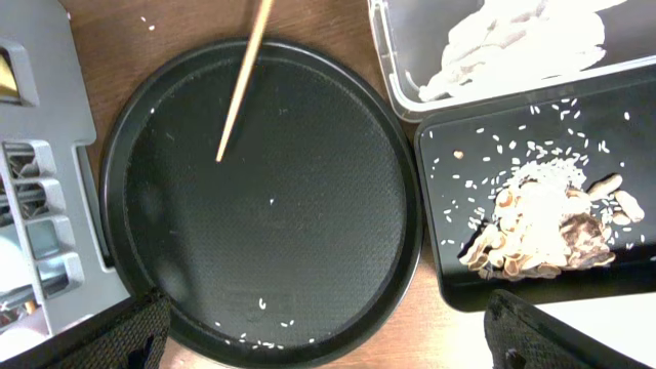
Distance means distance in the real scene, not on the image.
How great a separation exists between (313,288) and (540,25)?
324mm

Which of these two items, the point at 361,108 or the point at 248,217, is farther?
the point at 248,217

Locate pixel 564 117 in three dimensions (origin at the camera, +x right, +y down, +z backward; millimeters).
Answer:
(224, -62, -309)

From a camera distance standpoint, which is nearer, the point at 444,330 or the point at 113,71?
the point at 444,330

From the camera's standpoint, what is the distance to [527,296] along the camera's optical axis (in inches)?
12.31

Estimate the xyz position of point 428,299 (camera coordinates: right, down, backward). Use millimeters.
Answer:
(110, 123, -351)

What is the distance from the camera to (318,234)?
14.19 inches

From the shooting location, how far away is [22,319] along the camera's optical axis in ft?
1.090

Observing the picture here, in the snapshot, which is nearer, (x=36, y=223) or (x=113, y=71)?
(x=36, y=223)

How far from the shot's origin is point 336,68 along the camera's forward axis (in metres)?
0.327

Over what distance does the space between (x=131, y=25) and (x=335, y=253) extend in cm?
34.6

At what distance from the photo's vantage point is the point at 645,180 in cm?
30.3

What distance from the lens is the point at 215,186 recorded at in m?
0.375

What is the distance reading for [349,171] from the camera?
347 millimetres

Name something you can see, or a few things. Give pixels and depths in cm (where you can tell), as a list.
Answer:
- chopstick (246,76): 35.5 cm
- clear tub (387,51)

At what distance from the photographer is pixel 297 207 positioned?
1.185 ft

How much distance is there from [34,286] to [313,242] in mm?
269

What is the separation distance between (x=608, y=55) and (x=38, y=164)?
1.824ft
